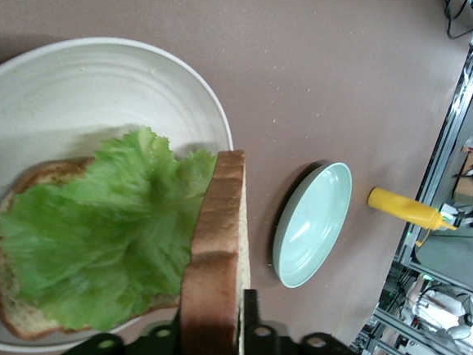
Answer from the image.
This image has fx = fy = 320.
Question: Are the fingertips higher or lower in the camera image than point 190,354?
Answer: Higher.

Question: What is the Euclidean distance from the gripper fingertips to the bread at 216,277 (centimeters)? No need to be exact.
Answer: 7cm.

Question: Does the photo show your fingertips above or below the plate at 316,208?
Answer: Below.

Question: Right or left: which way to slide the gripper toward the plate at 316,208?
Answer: Right.

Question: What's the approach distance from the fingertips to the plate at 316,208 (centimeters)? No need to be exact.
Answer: 34cm.

